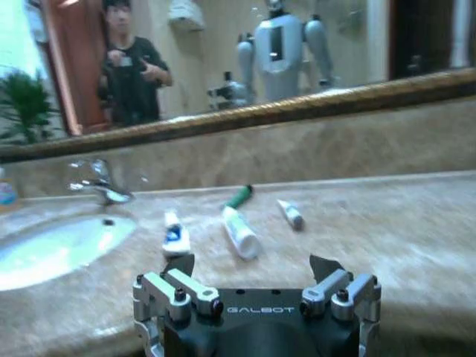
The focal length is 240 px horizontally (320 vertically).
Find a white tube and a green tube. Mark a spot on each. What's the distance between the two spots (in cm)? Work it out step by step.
White tube: at (243, 238), depth ≈ 40.8 cm
Green tube: at (245, 193), depth ≈ 63.9 cm
Gap in the image plane ≈ 5.1 cm
Depth gap = 63.9 - 40.8 = 23.1 cm
Total distance = √(gap in the image plane² + depth gap²) = √(5.1² + 23.1²) = 23.7 cm
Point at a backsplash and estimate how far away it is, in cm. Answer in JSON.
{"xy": [425, 137], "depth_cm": 56.0}
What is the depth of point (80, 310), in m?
0.372
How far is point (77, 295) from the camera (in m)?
0.405
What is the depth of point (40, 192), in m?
1.096
